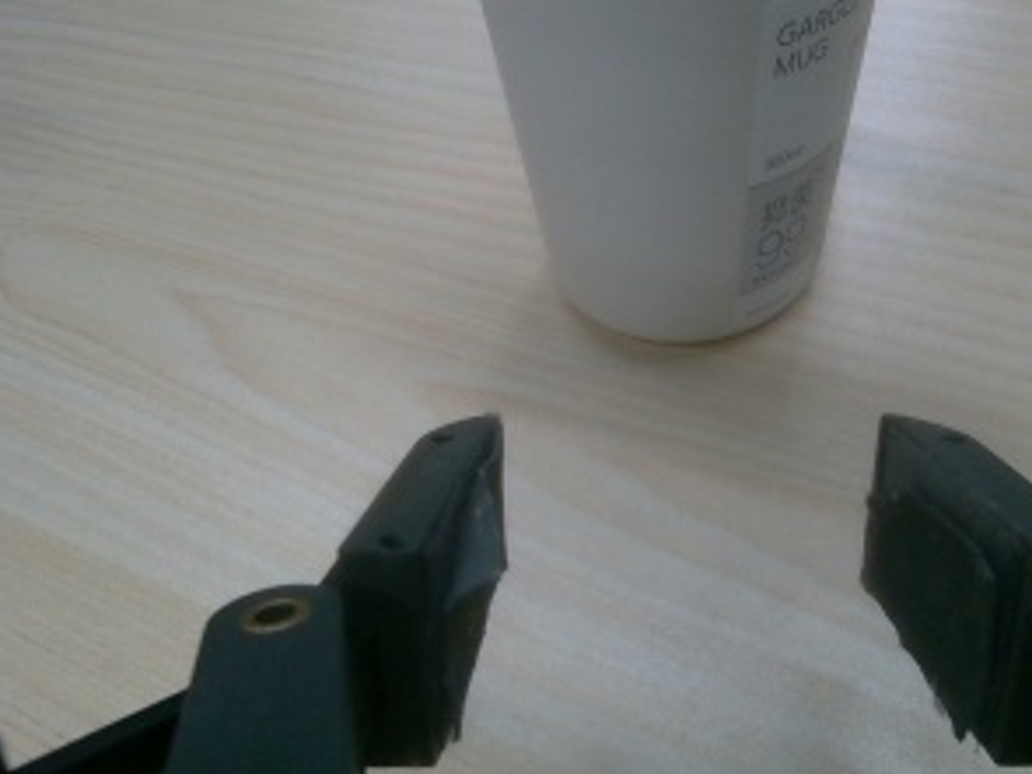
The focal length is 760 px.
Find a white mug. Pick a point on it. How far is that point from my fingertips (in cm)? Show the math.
Where the fingertips would meet: at (679, 465), depth ≈ 11.2 cm
White mug: at (673, 159), depth ≈ 13.9 cm
Forward = object depth - fingertip depth = 13.9 - 11.2 = 2.7 cm
Right of the fingertips ≈ 0.1 cm
Down from the fingertips ≈ -5.4 cm
Distance = sqrt(forward^2 + right^2 + down^2) = sqrt(2.7^2 + 0.1^2 + (-5.4)^2) = 6.0 cm
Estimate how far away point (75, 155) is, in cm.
25.8
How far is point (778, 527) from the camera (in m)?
0.16
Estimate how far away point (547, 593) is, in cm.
15.5
